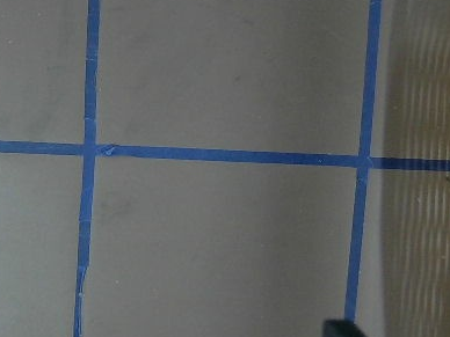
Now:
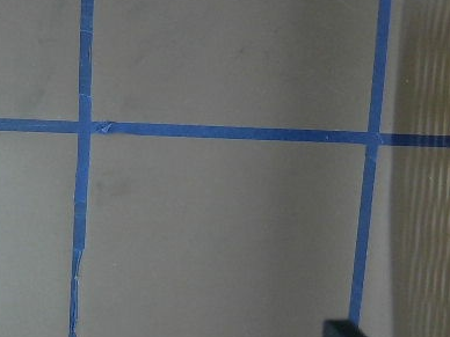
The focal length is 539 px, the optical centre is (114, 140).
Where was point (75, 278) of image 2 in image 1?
[80, 294]
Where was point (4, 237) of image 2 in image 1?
[11, 255]
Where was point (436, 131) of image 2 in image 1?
[424, 155]
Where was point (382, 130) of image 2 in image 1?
[372, 154]
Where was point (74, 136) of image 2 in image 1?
[80, 158]
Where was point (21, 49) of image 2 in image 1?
[30, 76]
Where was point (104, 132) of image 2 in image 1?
[108, 155]
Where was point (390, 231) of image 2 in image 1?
[381, 250]
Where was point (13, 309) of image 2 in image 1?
[19, 325]
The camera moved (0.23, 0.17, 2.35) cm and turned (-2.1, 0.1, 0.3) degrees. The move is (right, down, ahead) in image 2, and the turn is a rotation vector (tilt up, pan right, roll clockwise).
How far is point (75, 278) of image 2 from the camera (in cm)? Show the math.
In image 1: (80, 294)
Lens distortion: small
Without the rotation = (80, 294) rotated by (2.1, -0.1, -0.3) degrees = (80, 273)
Parallax in x = 80 - 75 = 5 px, too small to triangulate
Estimated depth ~ 45.6 cm
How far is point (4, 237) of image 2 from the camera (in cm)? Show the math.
In image 1: (11, 255)
Lens distortion: small
Without the rotation = (11, 255) rotated by (2.1, -0.1, -0.3) degrees = (11, 235)
Parallax in x = 11 - 4 = 7 px, too small to triangulate
Estimated depth ~ 45.0 cm
